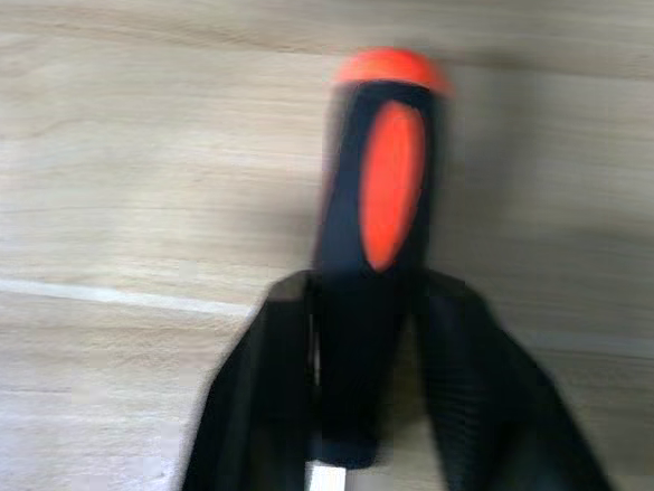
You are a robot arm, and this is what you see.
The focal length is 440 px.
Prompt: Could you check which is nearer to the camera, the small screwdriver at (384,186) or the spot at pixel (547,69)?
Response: the small screwdriver at (384,186)

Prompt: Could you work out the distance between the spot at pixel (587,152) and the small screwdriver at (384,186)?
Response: 2.5 in

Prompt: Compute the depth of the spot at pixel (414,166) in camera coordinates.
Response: 3.4 in

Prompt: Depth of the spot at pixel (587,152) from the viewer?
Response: 4.5 in

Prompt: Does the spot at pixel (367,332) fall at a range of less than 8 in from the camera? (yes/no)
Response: yes

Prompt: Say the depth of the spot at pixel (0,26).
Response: 5.0 in

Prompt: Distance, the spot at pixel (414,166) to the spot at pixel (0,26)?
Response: 5.1 in

